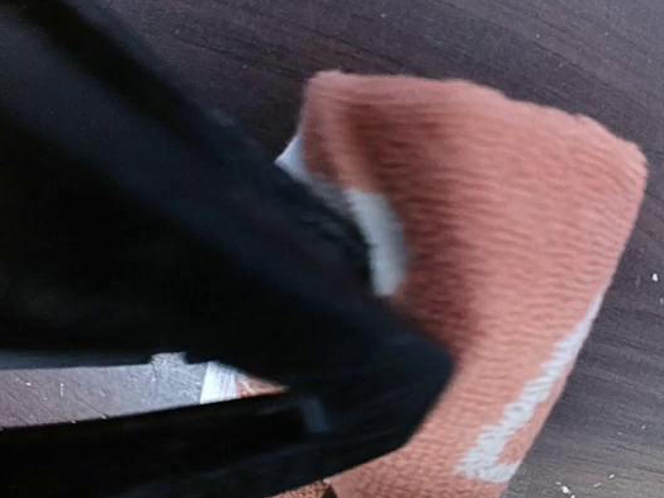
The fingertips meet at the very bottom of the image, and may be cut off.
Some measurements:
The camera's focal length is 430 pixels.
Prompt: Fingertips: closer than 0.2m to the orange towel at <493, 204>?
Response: Yes.

